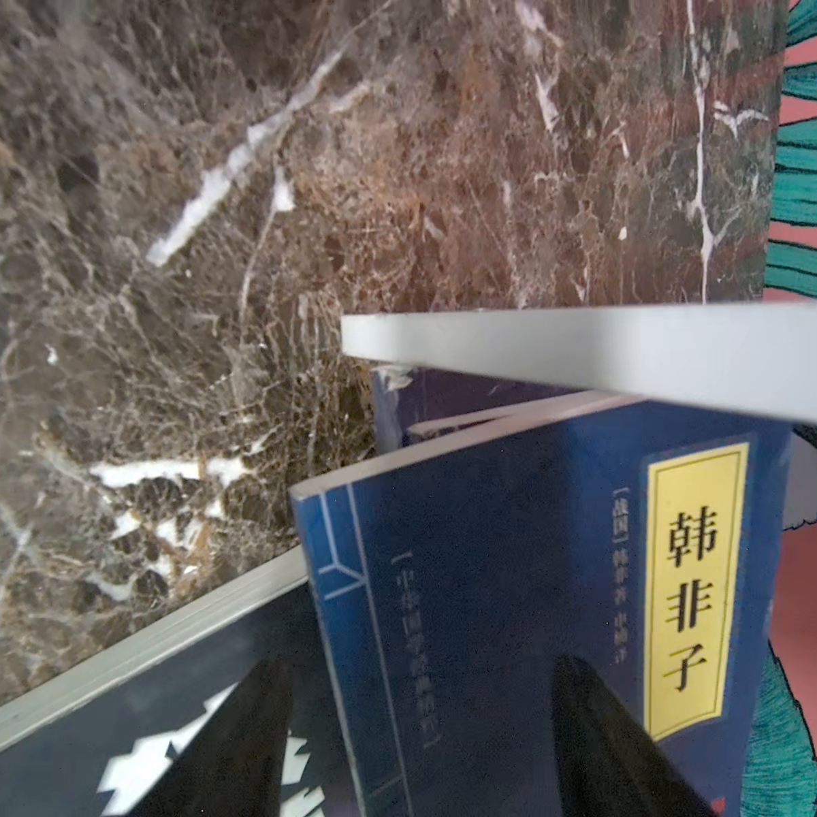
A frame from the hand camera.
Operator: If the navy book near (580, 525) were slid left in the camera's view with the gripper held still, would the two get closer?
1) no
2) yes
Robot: 2
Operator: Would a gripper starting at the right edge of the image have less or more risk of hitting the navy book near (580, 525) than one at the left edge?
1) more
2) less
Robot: 1
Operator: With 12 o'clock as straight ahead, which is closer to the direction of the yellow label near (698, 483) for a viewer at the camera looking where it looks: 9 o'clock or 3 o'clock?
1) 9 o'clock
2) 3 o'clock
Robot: 2
